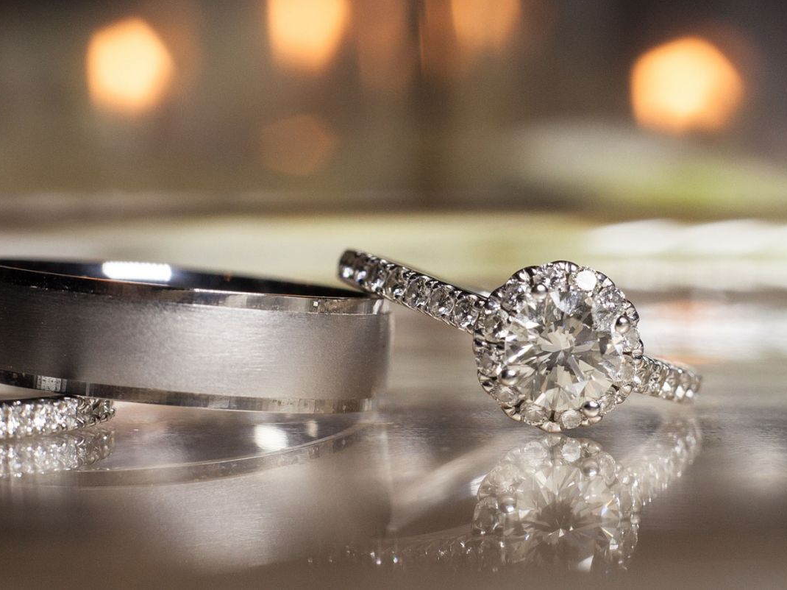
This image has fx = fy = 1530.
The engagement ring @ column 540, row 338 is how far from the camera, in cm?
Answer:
7.9 cm
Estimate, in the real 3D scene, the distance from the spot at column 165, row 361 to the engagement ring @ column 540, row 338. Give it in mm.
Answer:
19 mm
